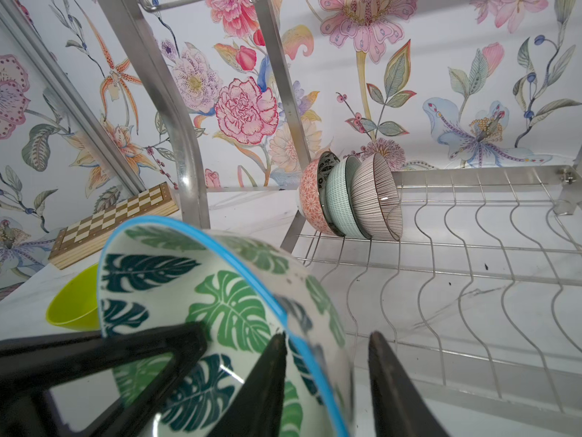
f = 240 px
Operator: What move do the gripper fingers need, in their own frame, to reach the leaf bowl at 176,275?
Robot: Left: 7.0 centimeters, up: 0.7 centimeters, forward: 3.1 centimeters
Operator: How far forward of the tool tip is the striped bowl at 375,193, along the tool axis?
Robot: ~19.5 centimeters
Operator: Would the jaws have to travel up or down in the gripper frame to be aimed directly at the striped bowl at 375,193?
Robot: Down
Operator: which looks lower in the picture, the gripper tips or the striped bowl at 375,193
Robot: The gripper tips
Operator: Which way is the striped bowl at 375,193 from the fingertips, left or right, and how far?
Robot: Right: 6.2 centimeters
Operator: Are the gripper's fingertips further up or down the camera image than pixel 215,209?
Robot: Down
